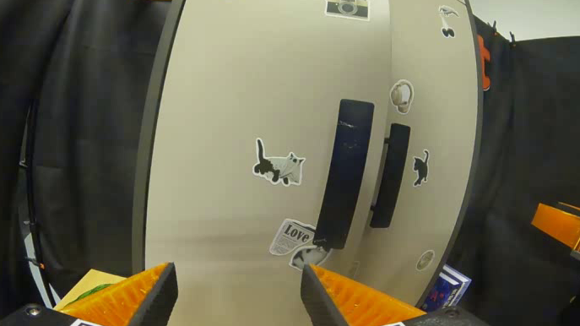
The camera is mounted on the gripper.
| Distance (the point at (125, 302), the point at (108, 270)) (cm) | 75 |
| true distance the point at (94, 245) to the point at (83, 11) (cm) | 77 |
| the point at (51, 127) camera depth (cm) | 47 |
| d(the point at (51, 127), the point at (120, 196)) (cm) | 28 |
